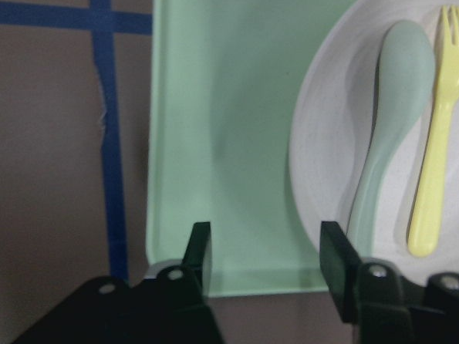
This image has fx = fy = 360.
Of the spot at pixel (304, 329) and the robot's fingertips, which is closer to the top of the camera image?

The robot's fingertips

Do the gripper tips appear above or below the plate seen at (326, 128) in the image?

Below

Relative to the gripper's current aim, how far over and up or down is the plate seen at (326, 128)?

35mm right, 46mm up

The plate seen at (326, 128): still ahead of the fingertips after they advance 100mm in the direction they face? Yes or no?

No

